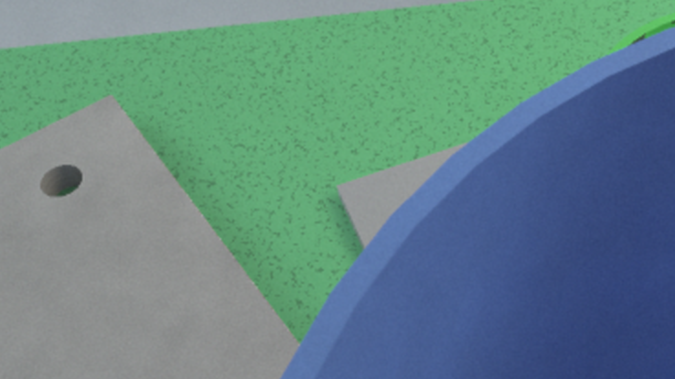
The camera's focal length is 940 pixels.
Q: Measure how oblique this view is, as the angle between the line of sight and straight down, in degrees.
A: 40°
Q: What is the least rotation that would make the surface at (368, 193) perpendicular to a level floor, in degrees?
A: 90°
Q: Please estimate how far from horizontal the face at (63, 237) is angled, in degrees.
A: 0°
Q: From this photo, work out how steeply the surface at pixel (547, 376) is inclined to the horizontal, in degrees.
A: 79°
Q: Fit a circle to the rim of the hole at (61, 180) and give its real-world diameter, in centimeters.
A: 1.6 centimetres
